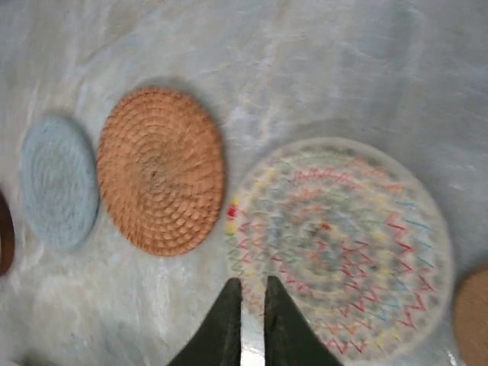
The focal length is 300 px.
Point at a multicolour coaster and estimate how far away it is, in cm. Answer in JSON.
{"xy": [339, 244], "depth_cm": 13.8}
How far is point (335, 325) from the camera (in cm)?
13.8
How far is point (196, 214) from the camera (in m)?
0.174
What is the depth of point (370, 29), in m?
0.127
